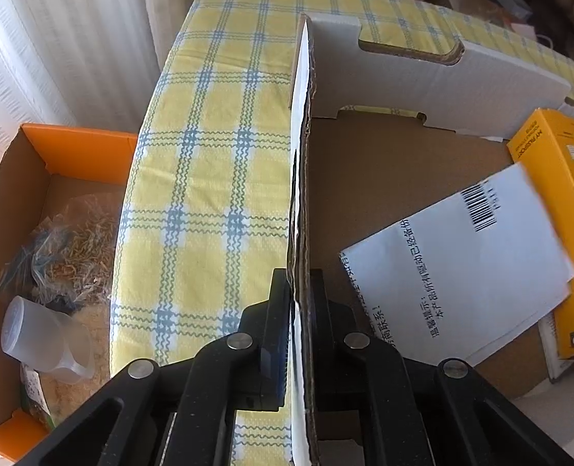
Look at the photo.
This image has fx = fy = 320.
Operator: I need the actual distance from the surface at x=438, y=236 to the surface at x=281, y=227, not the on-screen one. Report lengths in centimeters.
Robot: 7.2 centimetres
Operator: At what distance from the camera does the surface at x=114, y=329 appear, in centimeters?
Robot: 12.7 centimetres
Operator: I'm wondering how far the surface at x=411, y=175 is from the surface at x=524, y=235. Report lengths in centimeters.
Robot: 6.7 centimetres
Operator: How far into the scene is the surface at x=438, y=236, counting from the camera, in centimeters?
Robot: 12.8 centimetres
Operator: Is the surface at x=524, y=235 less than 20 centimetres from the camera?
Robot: yes
